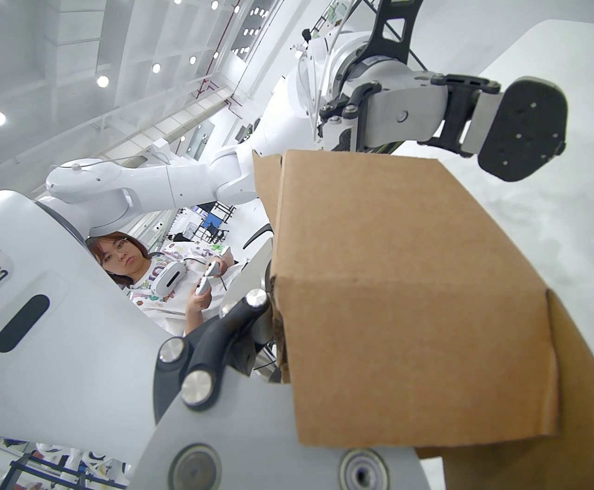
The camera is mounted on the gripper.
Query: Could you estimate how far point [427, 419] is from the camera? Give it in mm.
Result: Estimated at 52 mm.
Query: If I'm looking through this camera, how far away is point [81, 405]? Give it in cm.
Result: 26.3 cm, roughly.
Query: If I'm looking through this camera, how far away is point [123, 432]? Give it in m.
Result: Somewhere near 0.299 m.
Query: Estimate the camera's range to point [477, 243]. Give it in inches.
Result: Around 2.6 in.
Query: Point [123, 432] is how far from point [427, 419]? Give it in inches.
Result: Roughly 18.0 in in a straight line.
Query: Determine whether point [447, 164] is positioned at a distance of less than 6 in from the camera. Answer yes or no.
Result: No
